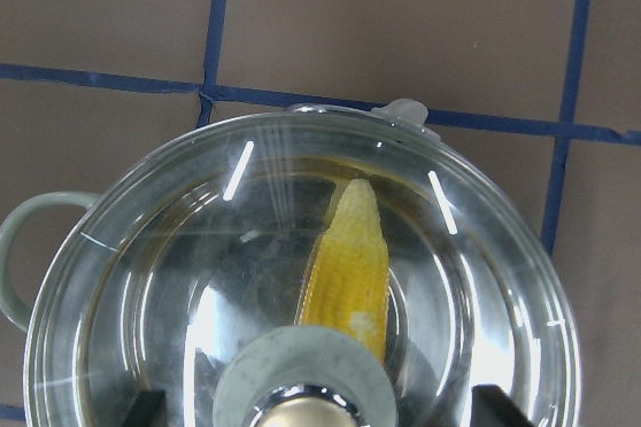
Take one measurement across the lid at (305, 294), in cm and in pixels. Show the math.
True size ~ 23.1 cm
Edge pixels: (39, 296), (561, 293)
Size in pixels = sqrt((561 - 39)**2 + (296 - 293)**2) = 522 px
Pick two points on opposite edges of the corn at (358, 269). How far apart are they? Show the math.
True size ~ 4.2 cm
Edge pixels: (309, 266), (387, 271)
Size in pixels = sqrt((387 - 309)**2 + (271 - 266)**2) = 78 px
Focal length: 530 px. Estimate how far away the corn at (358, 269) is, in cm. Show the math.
Distance from the camera = focal length * true size / size in pixels = 530 * 4.2 / 78 = 28.5 cm
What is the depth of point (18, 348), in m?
0.375
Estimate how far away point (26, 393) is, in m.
0.238
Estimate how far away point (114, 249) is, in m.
0.246
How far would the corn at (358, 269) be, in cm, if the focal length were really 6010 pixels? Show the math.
Distance from the camera = focal length * true size / size in pixels = 6010 * 4.2 / 78 = 323.6 cm
